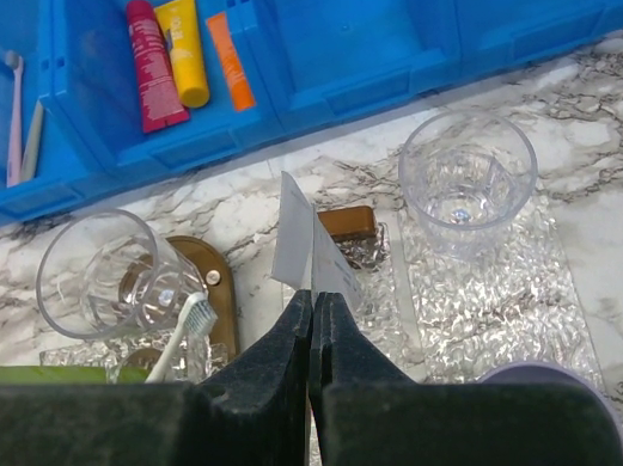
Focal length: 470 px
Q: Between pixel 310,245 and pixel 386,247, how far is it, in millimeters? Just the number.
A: 169
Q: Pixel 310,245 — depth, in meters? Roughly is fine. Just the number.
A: 0.22
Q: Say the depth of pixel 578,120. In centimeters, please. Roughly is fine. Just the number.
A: 37
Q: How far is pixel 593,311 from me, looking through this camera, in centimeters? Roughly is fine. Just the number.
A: 32
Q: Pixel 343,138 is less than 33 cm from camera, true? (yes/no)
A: No.
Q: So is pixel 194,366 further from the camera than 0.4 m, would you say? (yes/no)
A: No.
